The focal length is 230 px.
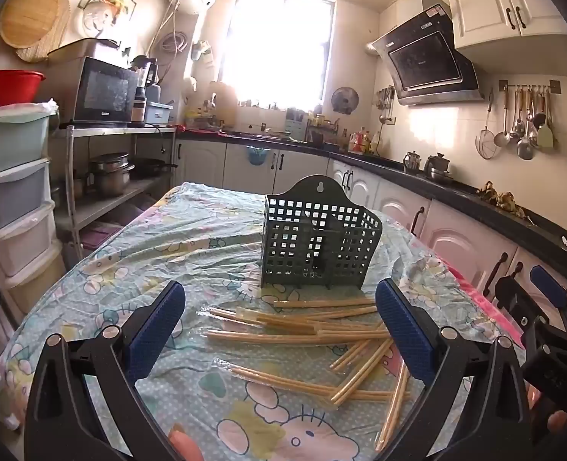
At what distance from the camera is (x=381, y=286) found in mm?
107

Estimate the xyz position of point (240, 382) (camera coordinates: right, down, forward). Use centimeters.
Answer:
(-4.0, 14.6, 18.8)

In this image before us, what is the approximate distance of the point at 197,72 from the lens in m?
1.831

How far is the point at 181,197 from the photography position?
0.657 meters

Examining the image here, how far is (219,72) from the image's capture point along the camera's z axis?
6.425 feet

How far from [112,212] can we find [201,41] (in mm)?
1821

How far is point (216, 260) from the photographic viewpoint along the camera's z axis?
38.7 cm

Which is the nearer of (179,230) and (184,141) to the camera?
(179,230)

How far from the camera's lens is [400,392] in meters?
0.179

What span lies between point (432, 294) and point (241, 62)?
8.361 ft

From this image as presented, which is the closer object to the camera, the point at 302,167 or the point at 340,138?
the point at 302,167

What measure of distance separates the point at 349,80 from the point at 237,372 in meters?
2.630

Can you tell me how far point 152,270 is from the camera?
1.057 ft

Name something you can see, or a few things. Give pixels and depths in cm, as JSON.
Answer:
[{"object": "table", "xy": [144, 252], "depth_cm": 35.3}, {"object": "dark green perforated utensil holder", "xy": [317, 241], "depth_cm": 33.9}]

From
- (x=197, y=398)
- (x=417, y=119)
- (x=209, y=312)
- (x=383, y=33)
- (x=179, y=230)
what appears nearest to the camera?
(x=197, y=398)

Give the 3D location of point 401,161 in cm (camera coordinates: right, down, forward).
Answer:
(97.1, -55.3, 168.0)

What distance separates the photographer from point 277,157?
5.791ft

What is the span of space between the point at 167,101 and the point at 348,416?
2.259m
